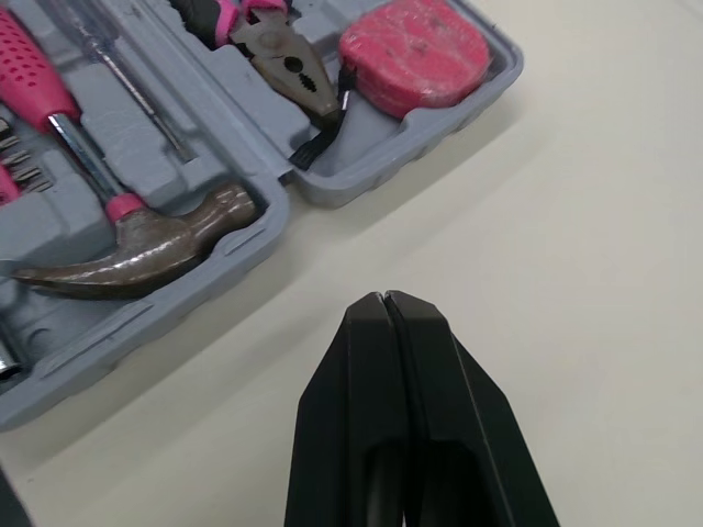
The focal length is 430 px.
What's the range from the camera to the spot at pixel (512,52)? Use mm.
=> 187
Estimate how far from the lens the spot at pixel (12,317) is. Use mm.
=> 136
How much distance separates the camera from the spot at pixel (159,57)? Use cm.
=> 16.3
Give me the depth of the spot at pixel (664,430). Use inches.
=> 6.2
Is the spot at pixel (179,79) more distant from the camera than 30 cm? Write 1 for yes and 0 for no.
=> 0
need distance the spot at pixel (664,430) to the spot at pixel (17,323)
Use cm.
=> 22.8
